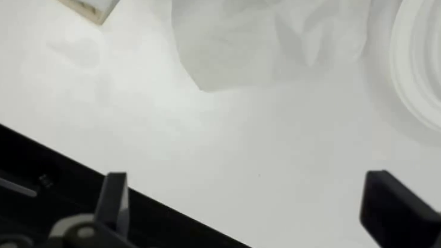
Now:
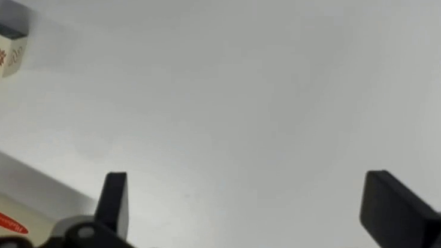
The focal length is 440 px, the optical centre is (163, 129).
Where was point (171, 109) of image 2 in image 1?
out of view
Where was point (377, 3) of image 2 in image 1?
out of view
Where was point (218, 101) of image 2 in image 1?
out of view
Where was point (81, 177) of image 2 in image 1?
out of view
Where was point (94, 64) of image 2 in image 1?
out of view
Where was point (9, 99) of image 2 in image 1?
out of view
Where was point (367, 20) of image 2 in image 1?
out of view
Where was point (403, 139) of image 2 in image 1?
out of view
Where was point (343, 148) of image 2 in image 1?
out of view
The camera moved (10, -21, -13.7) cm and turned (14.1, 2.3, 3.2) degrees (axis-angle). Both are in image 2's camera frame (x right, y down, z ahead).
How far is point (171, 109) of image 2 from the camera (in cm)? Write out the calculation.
In image 1: out of view, so can't triangulate
Estimated depth: about 34.5 cm
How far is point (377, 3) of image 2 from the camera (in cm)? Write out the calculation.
In image 1: out of view, so can't triangulate
Estimated depth: about 30.7 cm
